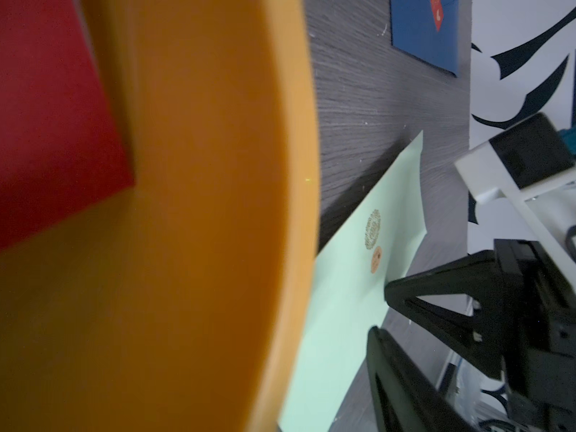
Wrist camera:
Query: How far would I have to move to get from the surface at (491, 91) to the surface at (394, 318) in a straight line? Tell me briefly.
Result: Close to 46.0 centimetres.
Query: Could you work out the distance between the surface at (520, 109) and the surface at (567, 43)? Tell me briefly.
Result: 9.8 centimetres or so.
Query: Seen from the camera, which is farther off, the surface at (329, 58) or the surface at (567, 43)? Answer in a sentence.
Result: The surface at (567, 43) is deeper.
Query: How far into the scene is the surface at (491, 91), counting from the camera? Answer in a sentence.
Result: It's 42.2 centimetres away.
